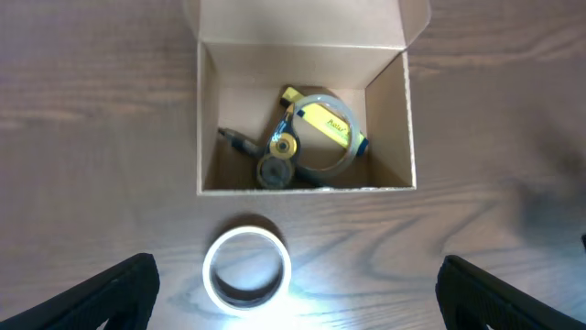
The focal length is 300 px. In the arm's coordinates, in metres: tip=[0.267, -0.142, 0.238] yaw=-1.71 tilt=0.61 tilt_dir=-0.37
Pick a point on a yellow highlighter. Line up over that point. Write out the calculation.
Yellow highlighter: at (318, 115)
Spot straight below the gripper: (259, 223)
Offset right in the picture ~ 0.063 m
Offset up in the picture ~ 0.125 m
Picture right, in the arm's axes = (cos(yaw), sin(yaw)) = (cos(-1.71), sin(-1.71)) = (-0.139, -0.990)
Picture up, in the arm's axes = (-sin(yaw), cos(yaw)) = (0.990, -0.139)
Move = offset right * picture right + offset up * picture up = 0.063 * (-0.139, -0.990) + 0.125 * (0.990, -0.139) = (0.115, -0.080) m
Target = tip + move = (0.267, -0.142) + (0.115, -0.080) = (0.382, -0.222) m
Distance to move = sqrt(0.115**2 + (-0.080)**2) = 0.140 m
Lined up already (within 0.02 m)? 0.140 >= 0.02, so no
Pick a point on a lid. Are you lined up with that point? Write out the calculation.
Lid: at (361, 23)
Spot straight below the gripper: (259, 223)
Offset right in the picture ~ 0.085 m
Offset up in the picture ~ 0.192 m
Picture right, in the arm's axes = (cos(yaw), sin(yaw)) = (cos(-1.71), sin(-1.71)) = (-0.139, -0.990)
Picture up, in the arm's axes = (-sin(yaw), cos(yaw)) = (0.990, -0.139)
Move = offset right * picture right + offset up * picture up = 0.085 * (-0.139, -0.990) + 0.192 * (0.990, -0.139) = (0.178, -0.111) m
Target = tip + move = (0.267, -0.142) + (0.178, -0.111) = (0.445, -0.253) m
Distance to move = sqrt(0.178**2 + (-0.111)**2) = 0.210 m
Lined up (within 0.02 m)? 0.210 >= 0.02, so no
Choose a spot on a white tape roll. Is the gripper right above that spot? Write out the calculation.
White tape roll: at (239, 302)
Spot straight below the gripper: (259, 223)
Offset right in the picture ~ -0.020 m
Offset up in the picture ~ -0.085 m
Picture right, in the arm's axes = (cos(yaw), sin(yaw)) = (cos(-1.71), sin(-1.71)) = (-0.139, -0.990)
Picture up, in the arm's axes = (-sin(yaw), cos(yaw)) = (0.990, -0.139)
Move = offset right * picture right + offset up * picture up = -0.020 * (-0.139, -0.990) + (-0.085) * (0.990, -0.139) = (-0.081, 0.032) m
Target = tip + move = (0.267, -0.142) + (-0.081, 0.032) = (0.186, -0.110) m
Distance to move = sqrt((-0.081)**2 + 0.032**2) = 0.087 m
Lined up (within 0.02 m)? 0.087 >= 0.02, so no
